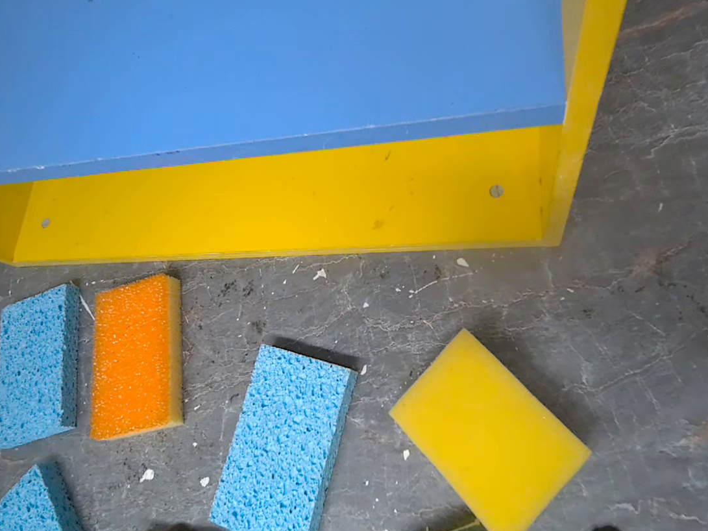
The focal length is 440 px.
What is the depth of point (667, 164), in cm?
29.6
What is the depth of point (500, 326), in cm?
29.8
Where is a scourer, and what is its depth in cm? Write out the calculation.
Location: (497, 444)
Opposite edges: (446, 479), (530, 393)
Size in the image = √((530 - 446)² + (479 - 393)²) = 120 px
Physical size ≈ 6.8 cm
Distance from the camera = focal length × physical size / size in the image = 440 × 6.8 / 120 = 24.9 cm
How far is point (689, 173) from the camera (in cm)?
29.1
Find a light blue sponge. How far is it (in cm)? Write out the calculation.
Location: (285, 444)
Opposite edges: (233, 437), (333, 467)
Size in the image = √((333 - 233)² + (467 - 437)²) = 104 px
Physical size ≈ 7.7 cm
Distance from the camera = focal length × physical size / size in the image = 440 × 7.7 / 104 = 32.6 cm
